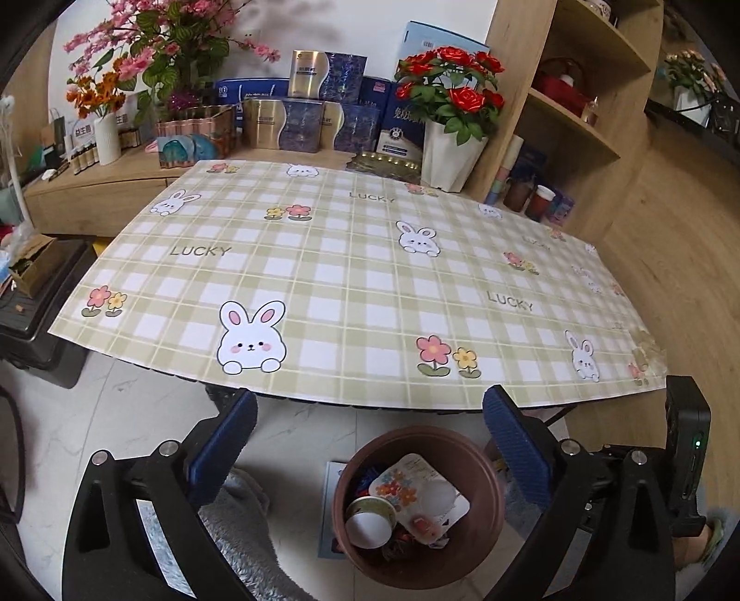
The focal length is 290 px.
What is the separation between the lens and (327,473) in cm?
60.8

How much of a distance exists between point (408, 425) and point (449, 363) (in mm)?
524

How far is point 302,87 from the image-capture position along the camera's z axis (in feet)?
2.077

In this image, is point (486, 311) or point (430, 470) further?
point (430, 470)

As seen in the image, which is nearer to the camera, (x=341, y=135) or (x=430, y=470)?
(x=430, y=470)

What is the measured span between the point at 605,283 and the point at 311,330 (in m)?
0.784

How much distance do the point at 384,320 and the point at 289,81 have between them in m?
0.854

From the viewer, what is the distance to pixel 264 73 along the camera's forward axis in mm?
699

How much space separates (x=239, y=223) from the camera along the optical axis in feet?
1.324

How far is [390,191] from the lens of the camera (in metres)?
0.583

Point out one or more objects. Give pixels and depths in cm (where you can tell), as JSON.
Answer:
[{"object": "flowered wrapper", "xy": [403, 486], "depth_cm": 40.2}, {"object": "paper cup", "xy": [370, 523], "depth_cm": 32.1}, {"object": "brown round bin", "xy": [481, 550]}, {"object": "green checked rabbit cloth", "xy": [352, 287], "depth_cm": 35.5}]

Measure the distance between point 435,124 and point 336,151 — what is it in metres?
0.346

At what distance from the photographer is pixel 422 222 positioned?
0.515m

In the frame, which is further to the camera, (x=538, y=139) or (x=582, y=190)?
(x=538, y=139)

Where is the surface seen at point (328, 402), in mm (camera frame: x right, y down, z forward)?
(-36, 86, 248)

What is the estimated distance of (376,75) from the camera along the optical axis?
2.401 feet

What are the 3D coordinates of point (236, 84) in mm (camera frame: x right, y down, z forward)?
(-435, -736, 649)

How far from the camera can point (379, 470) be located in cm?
44.2
